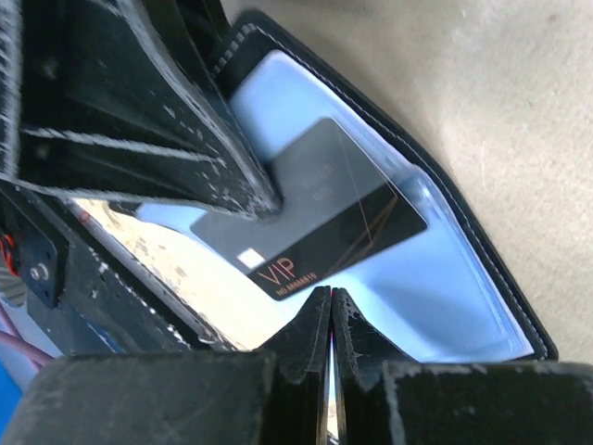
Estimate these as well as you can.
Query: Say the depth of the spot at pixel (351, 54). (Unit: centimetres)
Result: 14.7 cm
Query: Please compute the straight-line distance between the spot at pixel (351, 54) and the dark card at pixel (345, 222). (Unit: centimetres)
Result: 6.2 cm
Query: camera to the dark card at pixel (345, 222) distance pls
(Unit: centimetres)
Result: 14.6 cm
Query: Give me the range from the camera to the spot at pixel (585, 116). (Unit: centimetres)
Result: 10.9 cm
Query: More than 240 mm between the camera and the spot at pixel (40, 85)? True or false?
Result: false
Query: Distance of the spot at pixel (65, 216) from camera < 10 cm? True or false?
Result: false
